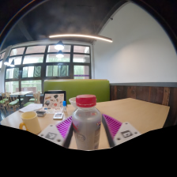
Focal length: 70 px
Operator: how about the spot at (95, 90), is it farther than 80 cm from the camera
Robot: yep
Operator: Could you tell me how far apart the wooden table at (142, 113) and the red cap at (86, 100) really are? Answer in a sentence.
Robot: A straight line from the wooden table at (142, 113) to the red cap at (86, 100) would be 47.4 cm long.
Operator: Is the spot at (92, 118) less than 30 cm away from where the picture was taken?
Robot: yep
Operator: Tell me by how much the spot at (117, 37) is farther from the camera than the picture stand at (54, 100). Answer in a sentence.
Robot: The camera's distance to the spot at (117, 37) is greater than its distance to the picture stand at (54, 100) by 52.8 cm.
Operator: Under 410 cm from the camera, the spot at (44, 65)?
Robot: yep
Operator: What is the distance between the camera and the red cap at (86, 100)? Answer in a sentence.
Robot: The picture puts the red cap at (86, 100) at a depth of 11.8 cm.
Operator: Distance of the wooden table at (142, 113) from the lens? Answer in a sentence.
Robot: In this image, the depth of the wooden table at (142, 113) is roughly 34.7 cm.
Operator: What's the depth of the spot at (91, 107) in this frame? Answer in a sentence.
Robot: From the lens, the spot at (91, 107) is about 12.4 cm away.
